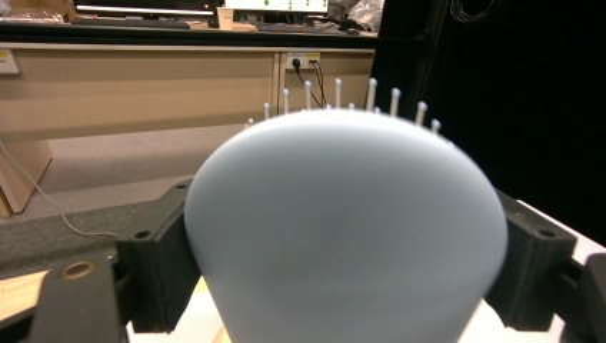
In terms of distance to the camera, which is greater: the point at (446,176) or the point at (172,135)? -> The point at (172,135)
Work out how far the point at (225,52) is from the camera's viewpoint. Round it. -> Roughly 55 inches
Is the separation between the pale blue spiked dome at (346,230) and the camera under 6 inches? (Y/N) -> Y
Which of these is closer to the viewer: the point at (356,132) or the point at (305,107)? -> The point at (356,132)
